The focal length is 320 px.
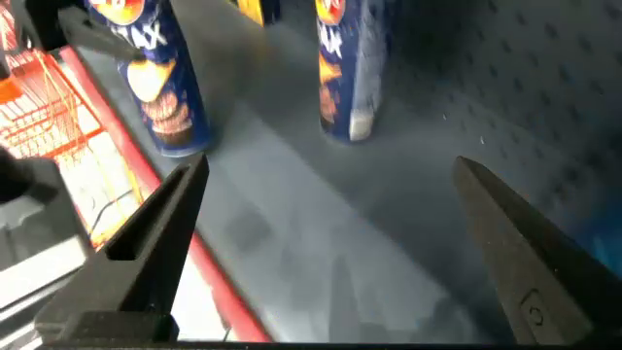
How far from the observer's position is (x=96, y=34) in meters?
0.277
